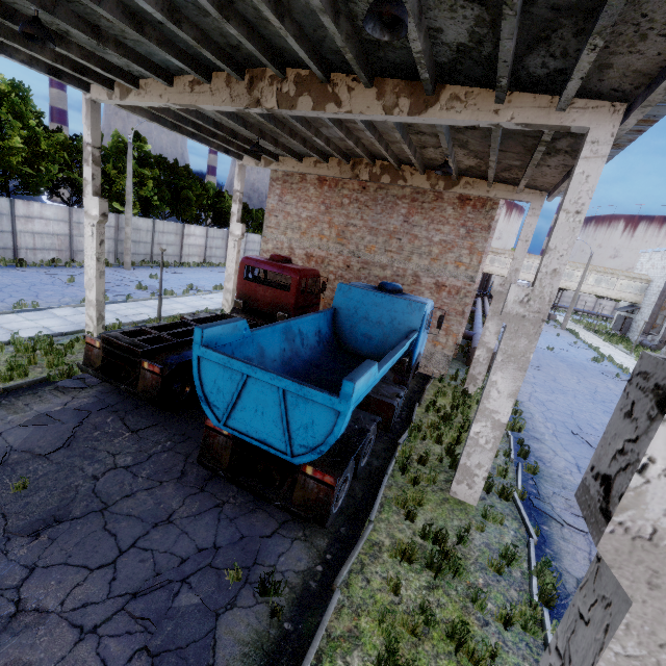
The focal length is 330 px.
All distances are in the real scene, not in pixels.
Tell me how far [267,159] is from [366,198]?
5.07 metres

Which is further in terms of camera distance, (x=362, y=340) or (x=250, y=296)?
(x=250, y=296)

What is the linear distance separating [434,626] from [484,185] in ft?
42.4

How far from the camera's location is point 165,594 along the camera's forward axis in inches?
179

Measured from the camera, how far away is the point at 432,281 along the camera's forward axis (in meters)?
14.4

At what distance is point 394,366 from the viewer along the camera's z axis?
1073 cm

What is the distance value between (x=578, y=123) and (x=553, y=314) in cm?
4767

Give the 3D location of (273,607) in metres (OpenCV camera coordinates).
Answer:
(-0.84, 3.85, 4.68)

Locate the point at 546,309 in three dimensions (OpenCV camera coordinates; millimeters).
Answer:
(4001, -438, 6230)

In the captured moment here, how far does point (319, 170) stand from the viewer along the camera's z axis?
14688 mm

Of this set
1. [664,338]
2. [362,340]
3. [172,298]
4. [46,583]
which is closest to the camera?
[46,583]

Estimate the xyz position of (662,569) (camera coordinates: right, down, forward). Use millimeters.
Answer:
(1081, 777, 1093)

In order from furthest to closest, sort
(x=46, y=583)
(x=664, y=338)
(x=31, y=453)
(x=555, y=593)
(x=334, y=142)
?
(x=664, y=338)
(x=334, y=142)
(x=31, y=453)
(x=555, y=593)
(x=46, y=583)

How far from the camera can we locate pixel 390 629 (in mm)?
4461

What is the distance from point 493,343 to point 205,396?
11357mm

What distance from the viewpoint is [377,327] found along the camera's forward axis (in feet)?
33.1

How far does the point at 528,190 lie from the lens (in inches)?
465

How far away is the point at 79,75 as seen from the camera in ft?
28.4

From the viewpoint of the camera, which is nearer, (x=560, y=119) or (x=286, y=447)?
(x=286, y=447)

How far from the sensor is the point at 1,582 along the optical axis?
14.3 feet

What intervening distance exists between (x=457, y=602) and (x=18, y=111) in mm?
32103

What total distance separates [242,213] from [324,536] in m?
45.7
